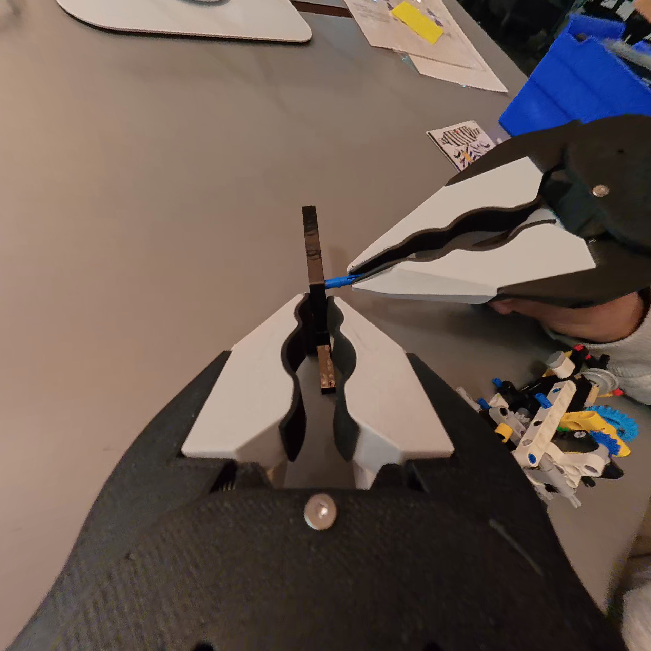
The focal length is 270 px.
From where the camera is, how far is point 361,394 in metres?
0.079

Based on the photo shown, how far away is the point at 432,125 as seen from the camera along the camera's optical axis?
0.316 m

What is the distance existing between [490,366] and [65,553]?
0.837ft

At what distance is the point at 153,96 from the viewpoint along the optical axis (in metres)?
0.201

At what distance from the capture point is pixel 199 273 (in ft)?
0.533

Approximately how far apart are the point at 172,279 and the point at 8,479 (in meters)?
0.106

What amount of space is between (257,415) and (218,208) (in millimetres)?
160

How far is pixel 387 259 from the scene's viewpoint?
13.7 cm

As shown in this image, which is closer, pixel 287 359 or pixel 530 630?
pixel 530 630

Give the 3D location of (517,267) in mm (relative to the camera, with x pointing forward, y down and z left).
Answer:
(119, -25, -84)

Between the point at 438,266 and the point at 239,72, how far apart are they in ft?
0.861

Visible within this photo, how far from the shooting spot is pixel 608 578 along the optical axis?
173 mm

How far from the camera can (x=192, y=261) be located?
0.537ft

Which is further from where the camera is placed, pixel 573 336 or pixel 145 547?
pixel 573 336

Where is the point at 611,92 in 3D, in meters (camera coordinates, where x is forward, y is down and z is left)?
(0.286, -0.244, -0.300)

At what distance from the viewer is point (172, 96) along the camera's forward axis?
0.206 meters

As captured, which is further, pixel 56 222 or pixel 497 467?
pixel 56 222
